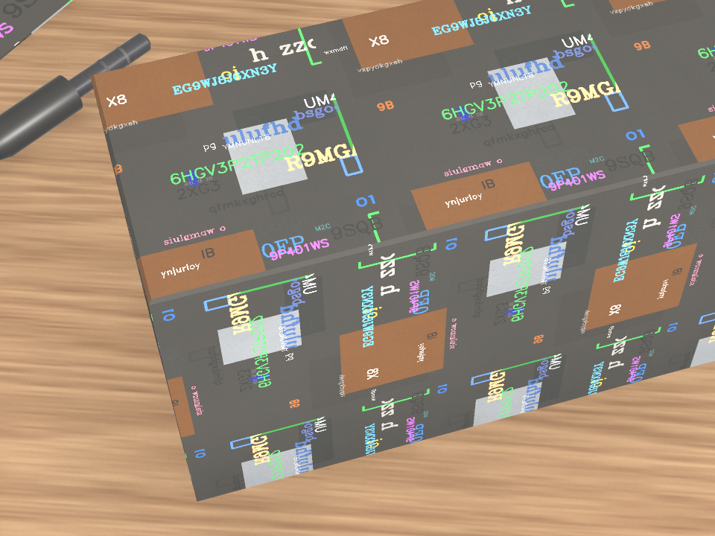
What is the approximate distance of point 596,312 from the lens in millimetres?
346

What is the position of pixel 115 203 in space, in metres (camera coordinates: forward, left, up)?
(0.420, 0.070, 0.019)

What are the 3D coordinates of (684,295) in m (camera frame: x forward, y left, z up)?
(0.352, -0.080, -0.007)

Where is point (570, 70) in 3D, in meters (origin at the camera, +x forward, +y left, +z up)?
(0.324, -0.048, 0.044)

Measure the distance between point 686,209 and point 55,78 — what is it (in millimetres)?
203

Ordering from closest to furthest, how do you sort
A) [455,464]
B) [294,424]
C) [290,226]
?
[290,226] < [294,424] < [455,464]

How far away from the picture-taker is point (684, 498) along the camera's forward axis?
36.4 centimetres

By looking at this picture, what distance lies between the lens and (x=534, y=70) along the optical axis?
0.324 metres

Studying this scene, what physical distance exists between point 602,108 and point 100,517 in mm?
160

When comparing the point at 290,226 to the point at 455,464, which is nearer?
the point at 290,226

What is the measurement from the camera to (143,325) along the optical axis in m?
0.396

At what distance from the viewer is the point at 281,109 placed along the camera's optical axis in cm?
31.9

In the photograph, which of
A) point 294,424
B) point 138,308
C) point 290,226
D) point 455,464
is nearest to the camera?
point 290,226

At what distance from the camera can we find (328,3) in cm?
46.5

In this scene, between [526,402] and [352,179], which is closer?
[352,179]

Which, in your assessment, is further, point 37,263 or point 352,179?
point 37,263

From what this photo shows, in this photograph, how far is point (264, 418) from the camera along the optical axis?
1.118 ft

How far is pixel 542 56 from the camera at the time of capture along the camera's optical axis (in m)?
0.327

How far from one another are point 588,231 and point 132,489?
0.445ft

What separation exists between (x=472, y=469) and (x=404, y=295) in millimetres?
73

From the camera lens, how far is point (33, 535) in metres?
0.361

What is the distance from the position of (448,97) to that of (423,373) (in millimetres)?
68

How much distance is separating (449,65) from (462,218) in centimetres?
4.3
